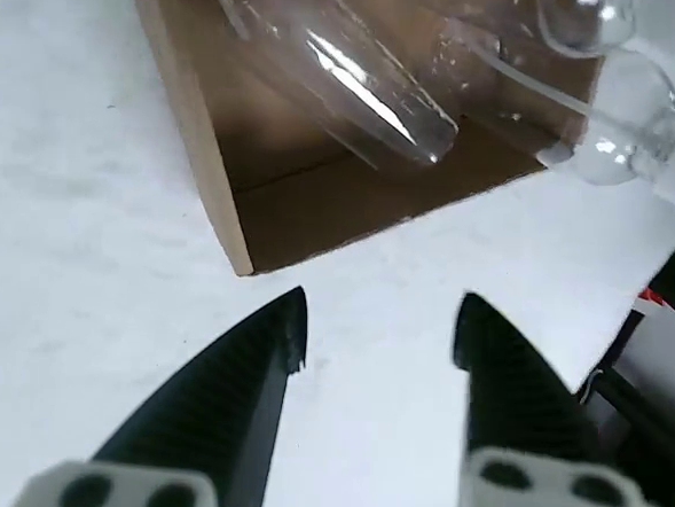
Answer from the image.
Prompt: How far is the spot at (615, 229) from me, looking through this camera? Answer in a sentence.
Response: From the lens, the spot at (615, 229) is about 368 millimetres away.

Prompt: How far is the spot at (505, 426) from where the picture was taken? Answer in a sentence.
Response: The spot at (505, 426) lies at roughly 88 millimetres from the camera.

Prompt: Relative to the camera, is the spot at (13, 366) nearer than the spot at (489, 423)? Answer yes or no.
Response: no

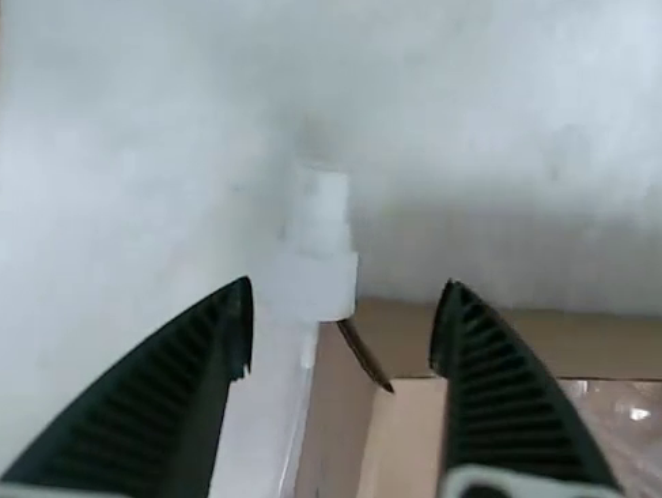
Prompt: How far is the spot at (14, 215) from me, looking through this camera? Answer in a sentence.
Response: From the lens, the spot at (14, 215) is about 172 millimetres away.

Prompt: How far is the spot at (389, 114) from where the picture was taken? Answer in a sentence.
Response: The spot at (389, 114) lies at roughly 192 millimetres from the camera.

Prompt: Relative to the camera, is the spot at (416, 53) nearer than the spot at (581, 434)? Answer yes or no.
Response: no

